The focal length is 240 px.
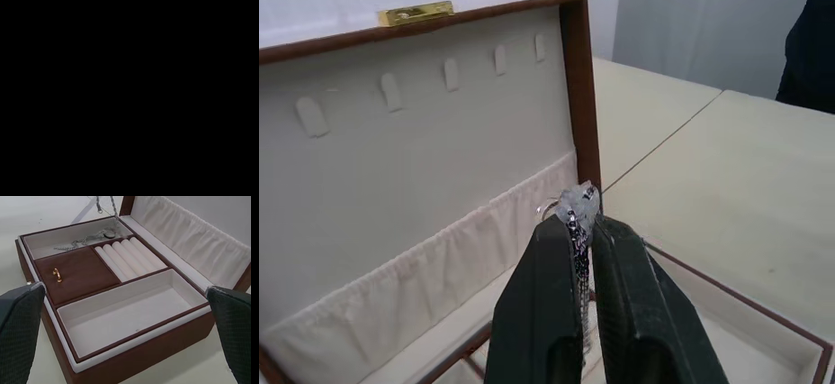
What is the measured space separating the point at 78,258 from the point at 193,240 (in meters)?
0.14

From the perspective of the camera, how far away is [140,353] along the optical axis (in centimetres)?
22.4

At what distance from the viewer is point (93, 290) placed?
251 millimetres

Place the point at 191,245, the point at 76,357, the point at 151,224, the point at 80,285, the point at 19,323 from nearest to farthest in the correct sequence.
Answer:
the point at 19,323
the point at 76,357
the point at 80,285
the point at 191,245
the point at 151,224

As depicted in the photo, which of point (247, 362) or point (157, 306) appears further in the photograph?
point (157, 306)

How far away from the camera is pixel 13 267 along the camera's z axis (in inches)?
13.83

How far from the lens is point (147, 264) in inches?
11.62

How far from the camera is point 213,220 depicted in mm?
272

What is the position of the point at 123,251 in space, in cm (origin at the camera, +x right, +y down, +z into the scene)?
(-0.3, -5.1, 31.1)

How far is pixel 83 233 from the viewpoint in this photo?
0.36 m

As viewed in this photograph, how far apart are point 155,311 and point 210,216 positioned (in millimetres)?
128

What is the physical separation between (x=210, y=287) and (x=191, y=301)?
0.17m

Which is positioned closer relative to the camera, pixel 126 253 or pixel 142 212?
pixel 126 253

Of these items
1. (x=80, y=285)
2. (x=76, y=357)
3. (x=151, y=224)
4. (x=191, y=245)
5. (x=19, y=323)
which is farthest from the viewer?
(x=151, y=224)

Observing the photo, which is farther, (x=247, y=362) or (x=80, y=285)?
(x=80, y=285)

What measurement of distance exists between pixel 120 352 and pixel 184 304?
100 millimetres

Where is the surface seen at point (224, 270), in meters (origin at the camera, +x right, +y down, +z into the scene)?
(0.110, -0.022, 0.271)

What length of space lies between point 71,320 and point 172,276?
13.0cm

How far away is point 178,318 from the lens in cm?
23.5

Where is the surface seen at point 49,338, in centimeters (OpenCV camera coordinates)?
(-8.6, 5.5, 26.5)

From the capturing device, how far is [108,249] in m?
0.31

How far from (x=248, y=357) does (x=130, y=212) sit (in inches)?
13.65

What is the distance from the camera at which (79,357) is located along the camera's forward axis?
203mm
